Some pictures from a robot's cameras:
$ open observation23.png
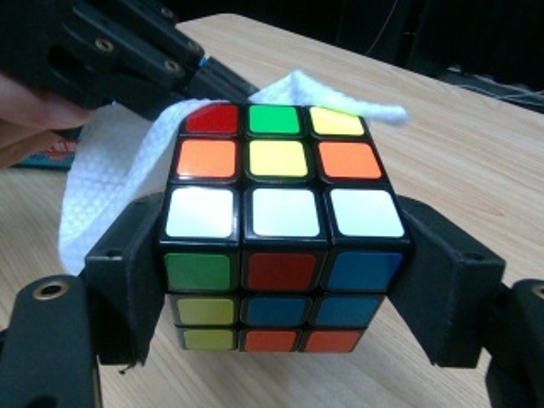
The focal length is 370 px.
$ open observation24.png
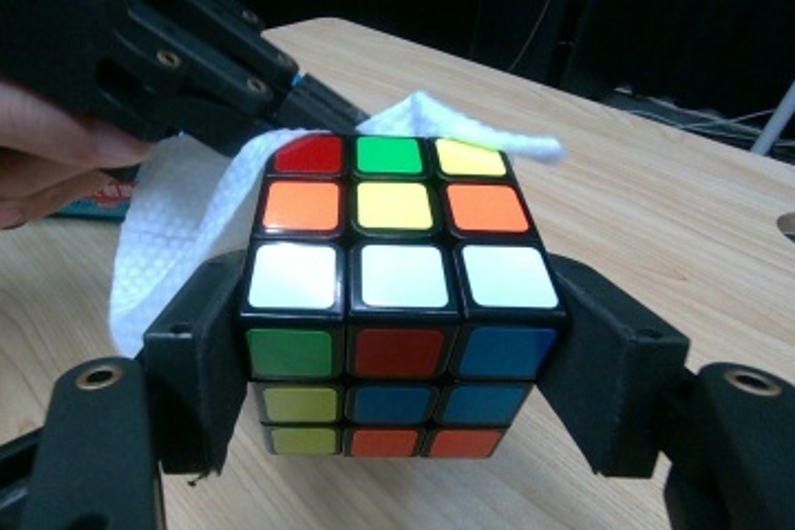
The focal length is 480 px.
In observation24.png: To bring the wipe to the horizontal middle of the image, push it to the right.
